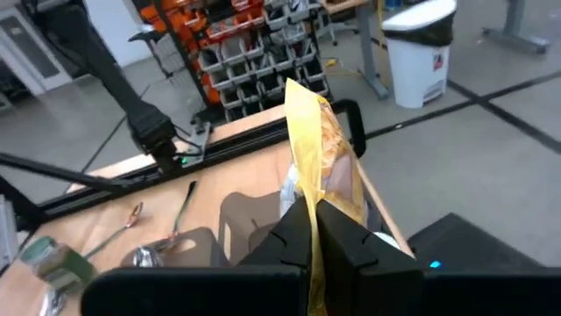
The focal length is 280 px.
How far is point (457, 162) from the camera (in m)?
1.559
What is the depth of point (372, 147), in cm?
188.7
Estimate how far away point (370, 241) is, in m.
0.069
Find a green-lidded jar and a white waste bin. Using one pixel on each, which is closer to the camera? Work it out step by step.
Green-lidded jar: at (61, 267), depth ≈ 43.4 cm
White waste bin: at (417, 30), depth ≈ 170.4 cm
Comparison: 43.4 < 170.4
Closer to the camera: green-lidded jar
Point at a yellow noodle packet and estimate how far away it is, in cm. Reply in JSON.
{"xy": [324, 157], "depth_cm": 11.9}
